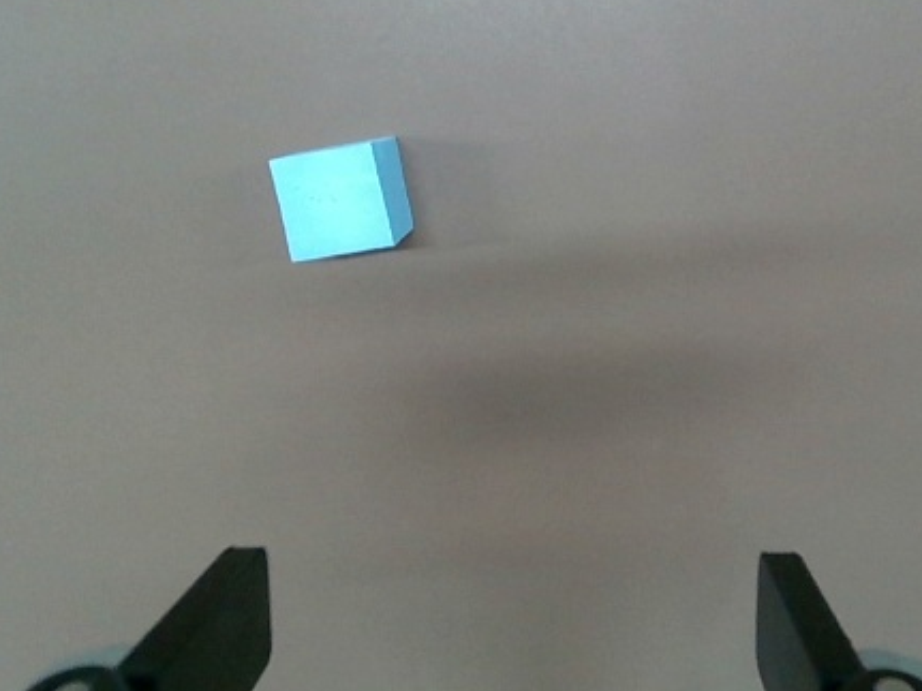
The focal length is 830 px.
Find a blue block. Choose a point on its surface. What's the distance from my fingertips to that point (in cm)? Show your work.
Where the fingertips would meet: at (517, 568), depth ≈ 16.4 cm
Blue block: at (341, 193), depth ≈ 46.0 cm
Forward = object depth - fingertip depth = 46.0 - 16.4 = 29.6 cm
Right of the fingertips ≈ -11.6 cm
Down from the fingertips ≈ -9.6 cm
Distance = √(forward² + right² + down²) = √(29.6² + (-11.6)² + (-9.6)²) = 33.2 cm
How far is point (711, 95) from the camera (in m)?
0.51
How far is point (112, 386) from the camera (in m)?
0.56
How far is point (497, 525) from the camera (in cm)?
57.6
